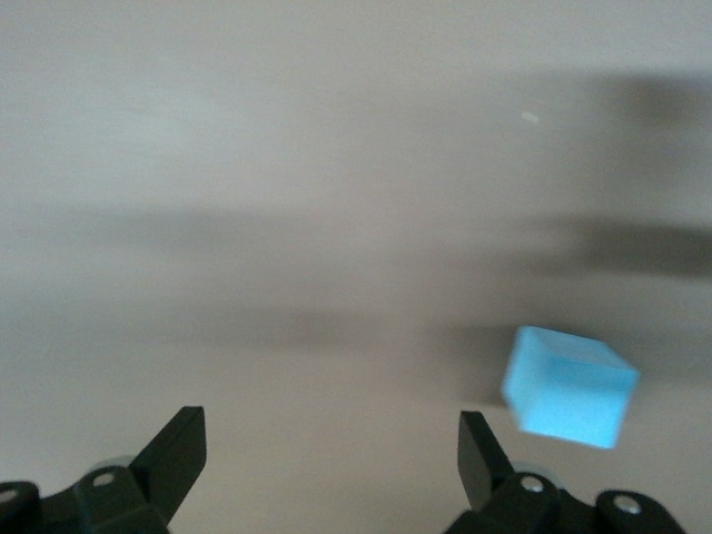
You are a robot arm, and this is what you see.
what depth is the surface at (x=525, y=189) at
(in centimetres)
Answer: 31.5
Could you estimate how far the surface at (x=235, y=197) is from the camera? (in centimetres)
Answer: 34.6
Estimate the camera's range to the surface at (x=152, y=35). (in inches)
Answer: 12.9
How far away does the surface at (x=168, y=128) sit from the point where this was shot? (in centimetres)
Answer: 34.1
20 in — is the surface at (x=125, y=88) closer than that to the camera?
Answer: yes
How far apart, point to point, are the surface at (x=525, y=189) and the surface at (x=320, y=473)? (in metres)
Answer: 0.295
